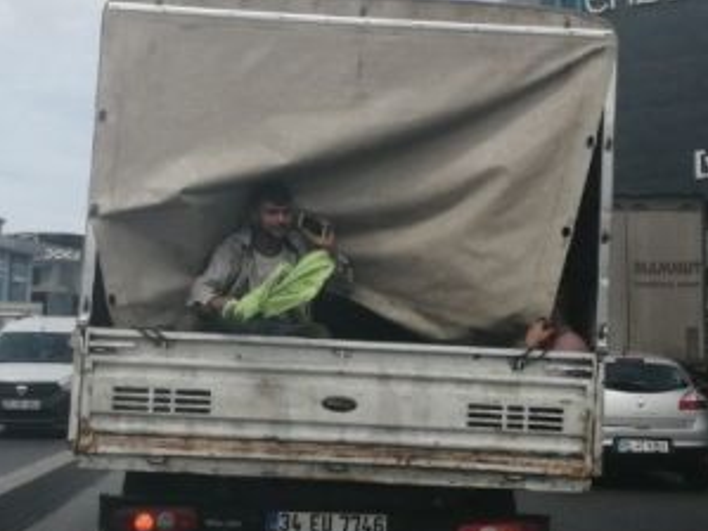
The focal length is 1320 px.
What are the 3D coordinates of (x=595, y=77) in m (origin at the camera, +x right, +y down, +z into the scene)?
(1.21, -0.95, 6.64)

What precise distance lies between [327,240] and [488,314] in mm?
923

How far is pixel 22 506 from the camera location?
1015 centimetres

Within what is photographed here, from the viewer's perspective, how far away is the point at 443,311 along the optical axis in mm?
6961

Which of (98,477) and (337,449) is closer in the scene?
(337,449)

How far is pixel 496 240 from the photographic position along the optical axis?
268 inches

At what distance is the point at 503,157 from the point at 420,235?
59cm

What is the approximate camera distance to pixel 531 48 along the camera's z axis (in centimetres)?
665

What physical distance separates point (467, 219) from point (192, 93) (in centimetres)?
154

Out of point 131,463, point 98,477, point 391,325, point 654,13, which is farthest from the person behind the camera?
point 654,13

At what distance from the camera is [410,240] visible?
6894 millimetres

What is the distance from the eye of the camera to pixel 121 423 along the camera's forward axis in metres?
6.03

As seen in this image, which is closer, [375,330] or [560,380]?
[560,380]

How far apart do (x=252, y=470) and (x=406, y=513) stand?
786 millimetres

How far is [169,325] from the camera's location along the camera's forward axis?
22.3 feet

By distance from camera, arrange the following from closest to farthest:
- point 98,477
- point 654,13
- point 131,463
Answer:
point 131,463 < point 98,477 < point 654,13

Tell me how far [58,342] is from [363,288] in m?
13.7

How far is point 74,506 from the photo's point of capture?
1152cm

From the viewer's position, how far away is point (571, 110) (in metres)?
6.70

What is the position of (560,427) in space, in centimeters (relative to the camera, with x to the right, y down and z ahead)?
(95, 75, 617)

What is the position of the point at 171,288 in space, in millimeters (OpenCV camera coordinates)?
(-939, 115, 6757)

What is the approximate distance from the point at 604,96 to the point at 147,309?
254cm

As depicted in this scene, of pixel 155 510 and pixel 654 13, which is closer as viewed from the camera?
pixel 155 510
